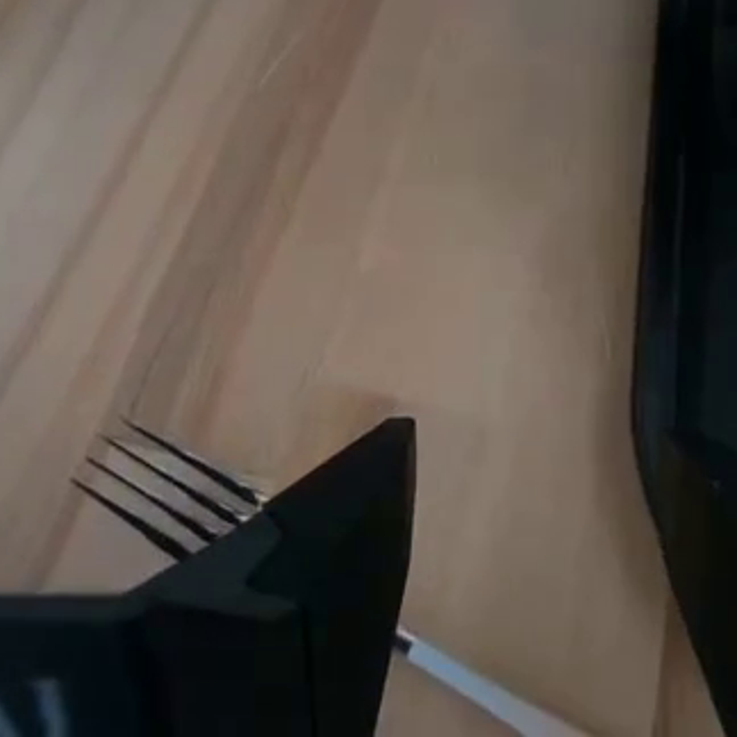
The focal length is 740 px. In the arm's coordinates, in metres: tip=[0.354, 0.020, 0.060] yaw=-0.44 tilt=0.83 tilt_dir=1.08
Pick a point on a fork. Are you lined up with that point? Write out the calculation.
Fork: at (435, 658)
Spot straight below the gripper: (508, 554)
Error right in the picture ≈ -0.017 m
Error up in the picture ≈ -0.022 m
Picture right, in the arm's axes = (cos(yaw), sin(yaw)) = (cos(-0.44), sin(-0.44)) = (0.905, -0.426)
Picture up, in the arm's axes = (-sin(yaw), cos(yaw)) = (0.426, 0.905)
Move = error right × picture right + error up × picture up = -0.017 × (0.905, -0.426) + (-0.022) × (0.426, 0.905) = (-0.025, -0.013) m
New position = tip + move = (0.354, 0.020) + (-0.025, -0.013) = (0.329, 0.007) m
Length of the move = √((-0.025)² + (-0.013)²) = 0.028 m
Lined up (within 0.02 m)? 0.028 ≥ 0.02, so no
